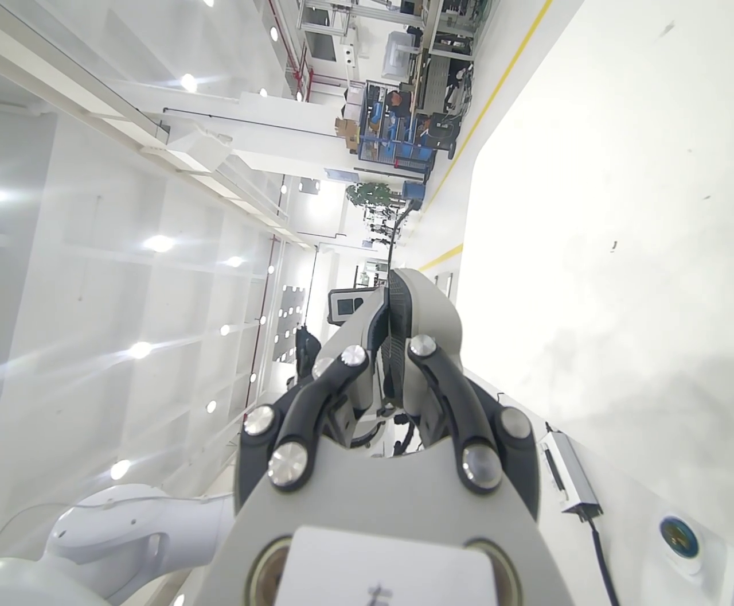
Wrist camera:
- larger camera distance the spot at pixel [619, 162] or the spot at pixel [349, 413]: spot at pixel [619, 162]
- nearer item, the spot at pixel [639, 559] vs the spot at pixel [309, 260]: spot at pixel [639, 559]
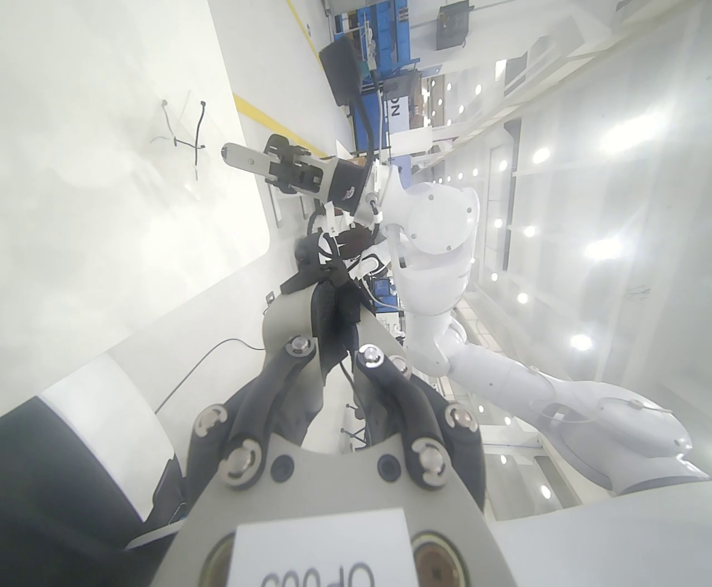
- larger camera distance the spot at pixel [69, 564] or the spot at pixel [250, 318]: spot at pixel [250, 318]
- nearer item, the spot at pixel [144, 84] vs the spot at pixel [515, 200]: spot at pixel [144, 84]
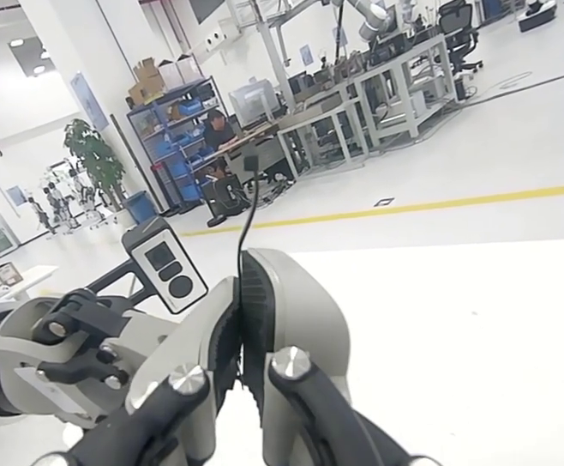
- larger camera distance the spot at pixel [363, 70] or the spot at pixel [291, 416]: spot at pixel [363, 70]
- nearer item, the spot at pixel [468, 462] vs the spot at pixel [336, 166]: spot at pixel [468, 462]
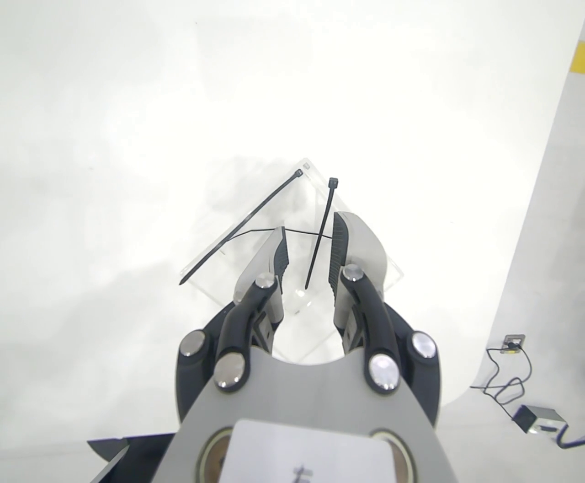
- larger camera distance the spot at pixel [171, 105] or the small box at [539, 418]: small box at [539, 418]
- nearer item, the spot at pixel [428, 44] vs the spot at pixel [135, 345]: spot at pixel [428, 44]
